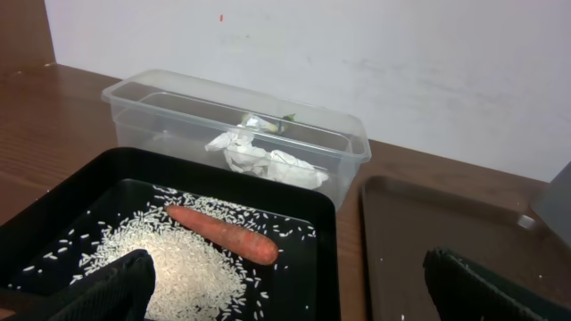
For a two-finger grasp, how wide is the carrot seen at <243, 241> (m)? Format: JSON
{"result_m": 0.022}
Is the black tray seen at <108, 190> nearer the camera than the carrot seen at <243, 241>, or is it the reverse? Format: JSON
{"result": "carrot"}
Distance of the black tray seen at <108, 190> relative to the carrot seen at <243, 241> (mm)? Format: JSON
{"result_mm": 178}
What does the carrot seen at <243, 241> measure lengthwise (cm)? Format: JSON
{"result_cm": 12.7}
